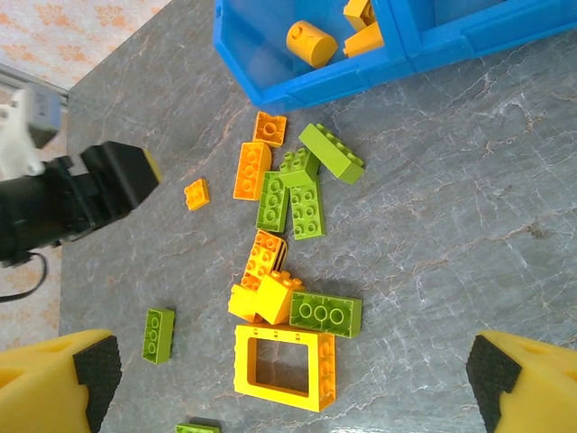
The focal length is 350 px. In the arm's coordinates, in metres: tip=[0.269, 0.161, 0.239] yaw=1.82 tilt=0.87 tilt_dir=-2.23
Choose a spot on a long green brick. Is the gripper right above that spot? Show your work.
Long green brick: at (325, 313)
Spot straight below the gripper: (464, 302)
Offset right in the picture ≈ -0.110 m
Offset up in the picture ≈ -0.011 m
Picture right, in the arm's axes = (cos(yaw), sin(yaw)) = (cos(1.82), sin(1.82)) = (-0.247, 0.969)
Picture up, in the arm's axes = (-sin(yaw), cos(yaw)) = (-0.969, -0.247)
Move = offset right × picture right + offset up × picture up = -0.110 × (-0.247, 0.969) + (-0.011) × (-0.969, -0.247) = (0.038, -0.104) m
Goal = tip + move = (0.269, 0.161) + (0.038, -0.104) = (0.307, 0.057) m
Distance to move = √(0.038² + (-0.104)²) = 0.111 m
Lined up (within 0.02 m)? 0.111 ≥ 0.02, so no
